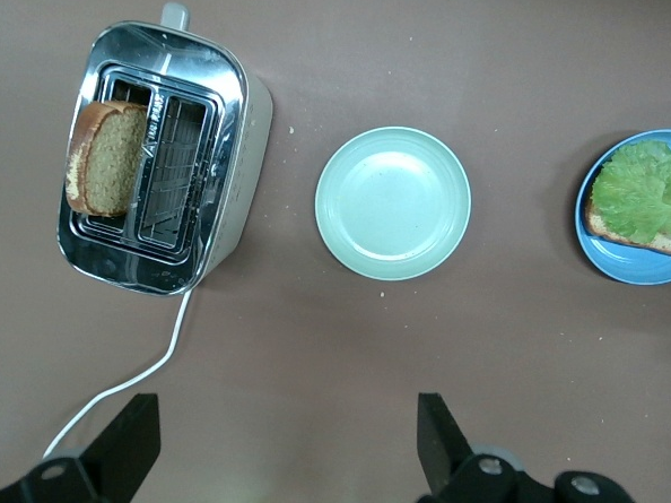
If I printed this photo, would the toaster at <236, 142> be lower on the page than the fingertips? no
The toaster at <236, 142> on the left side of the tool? yes
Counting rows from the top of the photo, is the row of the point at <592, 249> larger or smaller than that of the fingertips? smaller
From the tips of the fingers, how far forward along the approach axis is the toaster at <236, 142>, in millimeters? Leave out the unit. 251
